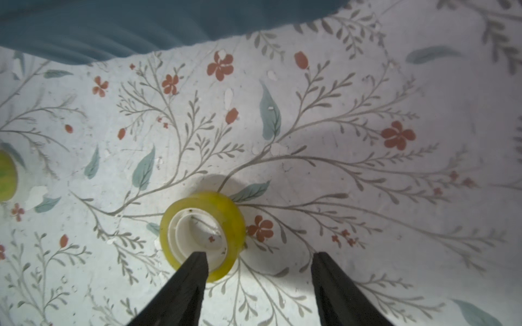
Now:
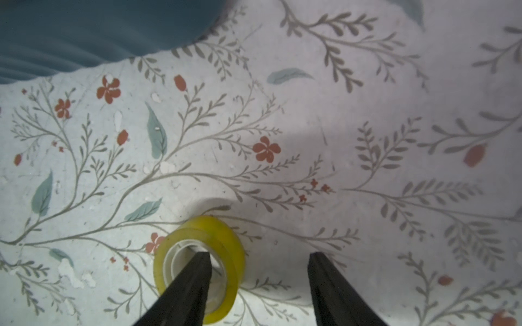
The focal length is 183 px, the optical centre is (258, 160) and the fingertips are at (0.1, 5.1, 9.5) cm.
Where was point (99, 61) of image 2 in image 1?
[214, 37]
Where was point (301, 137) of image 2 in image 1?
[443, 124]
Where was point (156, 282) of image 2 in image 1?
[256, 266]
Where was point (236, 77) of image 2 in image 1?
[368, 55]
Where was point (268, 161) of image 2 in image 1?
[398, 148]
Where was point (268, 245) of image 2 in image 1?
[389, 239]
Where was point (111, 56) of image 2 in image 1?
[228, 31]
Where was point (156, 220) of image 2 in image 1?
[262, 203]
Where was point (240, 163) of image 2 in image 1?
[364, 149]
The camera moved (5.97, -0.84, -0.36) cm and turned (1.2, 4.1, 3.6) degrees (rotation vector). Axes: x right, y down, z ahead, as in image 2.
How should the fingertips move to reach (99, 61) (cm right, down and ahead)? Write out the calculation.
Match in image 1: (214, 37)
Lens distortion: small
Corrected for the turn = (214, 37) rotated by (-1.2, -4.1, -3.6) degrees = (193, 43)
Parallax in x = 193 − 99 = 94 px
Pixels from centre = 193 − 258 = -65 px
Depth = (focal length × move right − pixels from centre × move ahead) ÷ parallax = (183 × 5.97 − (-65) × (-0.36)) ÷ 94 = (1092.51 − 23.4) ÷ 94 = 1069.11 ÷ 94 = 11.4 cm
Right of the camera ≈ -9.9 cm
Down from the camera ≈ -5.8 cm
Offset = (right, down, depth) − fingertips = (-9.9, -5.8, 11.4) − (0.1, 5.1, 9.5) = (-10.0, -10.9, 1.9) cm
Would closing now pinch that exact spot? no
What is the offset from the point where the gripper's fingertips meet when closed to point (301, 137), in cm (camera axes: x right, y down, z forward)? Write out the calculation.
Match in image 1: (443, 124)
Lens distortion: small
Corrected for the turn = (443, 124) rotated by (-1.2, -4.1, -3.6) degrees = (415, 120)
Parallax in x = 415 − 301 = 114 px
Pixels from centre = 415 − 258 = 157 px
Depth = (focal length × move right − pixels from centre × move ahead) ÷ parallax = (183 × 5.97 − 157 × (-0.36)) ÷ 114 = (1092.51 − (-56.52)) ÷ 114 = 1149.03 ÷ 114 = 10.1 cm
Right of the camera = (x − centre x) × depth ÷ focal length = (301 − 258) × 10.1 ÷ 183 = 2.4 cm
Down from the camera = (y − centre y) × depth ÷ focal length = (137 − 160) × 10.1 ÷ 183 = -1.3 cm
Offset = (right, down, depth) − fingertips = (2.4, -1.3, 10.1) − (0.1, 5.1, 9.5) = (2.3, -6.4, 0.6) cm
Would closing now pinch that exact spot? no
